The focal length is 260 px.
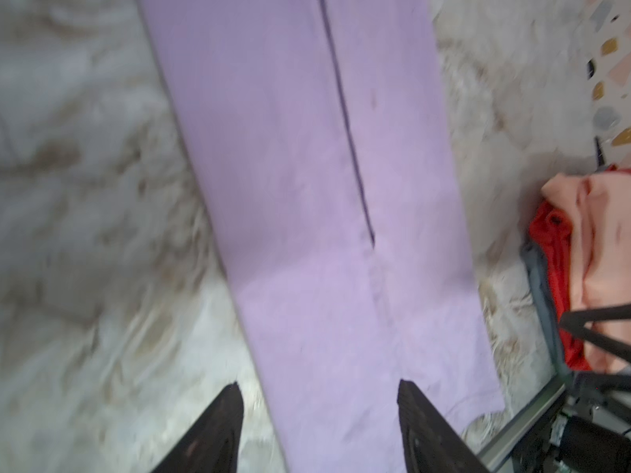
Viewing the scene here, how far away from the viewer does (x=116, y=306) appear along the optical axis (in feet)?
0.468

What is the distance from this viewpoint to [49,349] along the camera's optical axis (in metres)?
0.131

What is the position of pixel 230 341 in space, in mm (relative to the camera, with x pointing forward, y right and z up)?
(167, -54, -63)

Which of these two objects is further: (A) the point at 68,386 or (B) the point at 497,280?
(B) the point at 497,280

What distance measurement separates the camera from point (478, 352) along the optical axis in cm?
27.9

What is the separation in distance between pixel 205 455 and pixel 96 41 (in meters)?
0.187

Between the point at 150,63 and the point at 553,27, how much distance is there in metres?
0.510

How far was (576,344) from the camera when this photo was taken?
1.031ft

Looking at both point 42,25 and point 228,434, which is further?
point 42,25

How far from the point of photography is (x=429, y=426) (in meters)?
0.067

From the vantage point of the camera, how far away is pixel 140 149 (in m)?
0.151

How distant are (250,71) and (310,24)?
6.3 centimetres

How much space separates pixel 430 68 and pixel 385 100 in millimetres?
71

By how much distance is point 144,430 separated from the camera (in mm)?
146

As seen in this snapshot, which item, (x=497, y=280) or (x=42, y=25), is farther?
(x=497, y=280)

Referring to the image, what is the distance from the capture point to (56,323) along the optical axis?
0.132m

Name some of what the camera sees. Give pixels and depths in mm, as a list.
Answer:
- red t-shirt (549,237): 303 mm

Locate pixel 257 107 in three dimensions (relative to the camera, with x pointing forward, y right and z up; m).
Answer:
(0.181, -0.038, 0.080)
